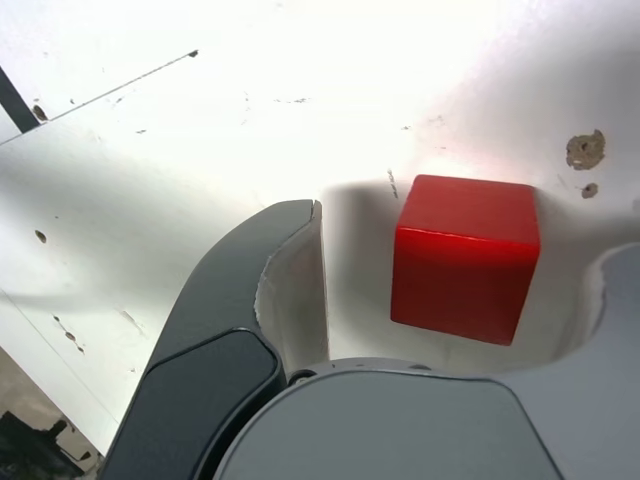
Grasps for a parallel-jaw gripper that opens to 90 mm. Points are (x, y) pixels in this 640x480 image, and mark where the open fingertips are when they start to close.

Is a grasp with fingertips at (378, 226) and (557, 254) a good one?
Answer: Yes

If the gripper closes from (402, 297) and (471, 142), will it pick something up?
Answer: Yes

